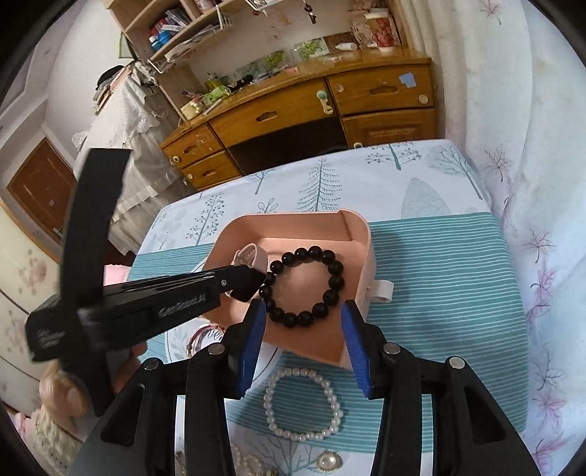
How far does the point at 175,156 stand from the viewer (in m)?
0.915

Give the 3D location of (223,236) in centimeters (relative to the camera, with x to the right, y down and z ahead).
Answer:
(-9.5, -1.9, 26.1)

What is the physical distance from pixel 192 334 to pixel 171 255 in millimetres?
186

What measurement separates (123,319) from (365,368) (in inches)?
3.89

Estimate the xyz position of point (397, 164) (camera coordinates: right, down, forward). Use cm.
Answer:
(13.4, -12.3, 28.2)

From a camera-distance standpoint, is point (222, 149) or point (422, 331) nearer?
point (422, 331)

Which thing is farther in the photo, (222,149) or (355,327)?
(222,149)

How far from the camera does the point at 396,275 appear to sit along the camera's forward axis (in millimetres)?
201

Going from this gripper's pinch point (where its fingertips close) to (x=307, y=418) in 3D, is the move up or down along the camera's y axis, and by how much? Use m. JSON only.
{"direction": "down", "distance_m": 0.106}

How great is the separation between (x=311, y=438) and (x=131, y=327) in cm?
16.3

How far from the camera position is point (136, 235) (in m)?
1.399

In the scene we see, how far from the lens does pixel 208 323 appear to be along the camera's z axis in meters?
0.246

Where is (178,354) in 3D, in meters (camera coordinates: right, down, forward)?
(-0.161, 0.134, 0.240)

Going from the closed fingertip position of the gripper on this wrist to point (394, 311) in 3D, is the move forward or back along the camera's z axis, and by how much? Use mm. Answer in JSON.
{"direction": "forward", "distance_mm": 54}

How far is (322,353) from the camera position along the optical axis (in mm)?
183

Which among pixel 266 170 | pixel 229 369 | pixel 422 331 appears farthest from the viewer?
pixel 266 170

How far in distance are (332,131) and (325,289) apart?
708 mm

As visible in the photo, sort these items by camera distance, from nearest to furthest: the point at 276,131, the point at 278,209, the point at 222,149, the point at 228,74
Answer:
the point at 278,209 → the point at 276,131 → the point at 222,149 → the point at 228,74

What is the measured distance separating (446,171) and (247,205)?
11.97 inches

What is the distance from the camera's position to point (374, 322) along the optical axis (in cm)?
18.5

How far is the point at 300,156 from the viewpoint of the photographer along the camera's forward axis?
85.8 centimetres

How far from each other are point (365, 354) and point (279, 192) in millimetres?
299

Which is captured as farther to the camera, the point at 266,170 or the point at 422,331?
the point at 266,170

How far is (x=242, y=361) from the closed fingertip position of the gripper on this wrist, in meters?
0.062

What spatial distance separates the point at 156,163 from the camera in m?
0.970

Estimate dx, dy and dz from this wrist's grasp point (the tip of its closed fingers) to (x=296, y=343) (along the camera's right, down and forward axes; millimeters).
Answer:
(-6, 47, 67)

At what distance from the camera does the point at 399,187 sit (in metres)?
0.259
